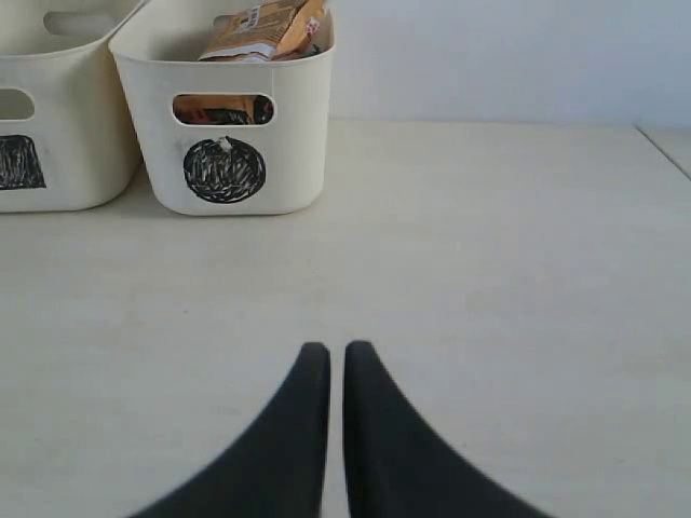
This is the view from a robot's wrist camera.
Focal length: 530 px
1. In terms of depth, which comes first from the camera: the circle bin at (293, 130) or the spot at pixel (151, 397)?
The spot at pixel (151, 397) is in front.
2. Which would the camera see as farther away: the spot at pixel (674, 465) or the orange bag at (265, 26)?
Probably the orange bag at (265, 26).
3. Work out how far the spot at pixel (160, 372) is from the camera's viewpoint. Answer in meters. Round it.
0.34 meters.
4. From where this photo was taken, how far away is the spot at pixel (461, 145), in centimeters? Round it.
It's 62 centimeters away.
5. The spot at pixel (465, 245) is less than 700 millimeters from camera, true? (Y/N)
Y
